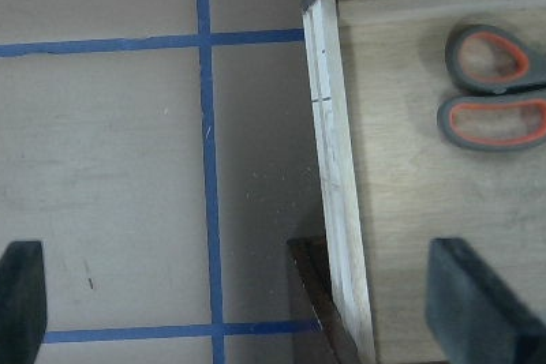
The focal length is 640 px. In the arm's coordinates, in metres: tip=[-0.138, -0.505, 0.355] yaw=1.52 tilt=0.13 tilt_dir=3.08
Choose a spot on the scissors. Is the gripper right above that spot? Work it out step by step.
Scissors: pixel (526, 89)
Spot straight below the gripper: (214, 107)
Gap right in the picture ≈ 0.189 m
Gap up in the picture ≈ 0.020 m
Picture right, in the arm's axes = (cos(yaw), sin(yaw)) = (cos(1.52), sin(1.52)) = (0.051, 0.999)
Picture up, in the arm's axes = (-sin(yaw), cos(yaw)) = (-0.999, 0.051)
Move = gap right * picture right + gap up * picture up = 0.189 * (0.051, 0.999) + 0.020 * (-0.999, 0.051) = (-0.010, 0.190) m
Goal = tip + move = (-0.138, -0.505) + (-0.010, 0.190) = (-0.148, -0.315) m
Length of the move = sqrt((-0.010)^2 + 0.190^2) = 0.190 m
Lined up (within 0.02 m)? 0.190 >= 0.02, so no
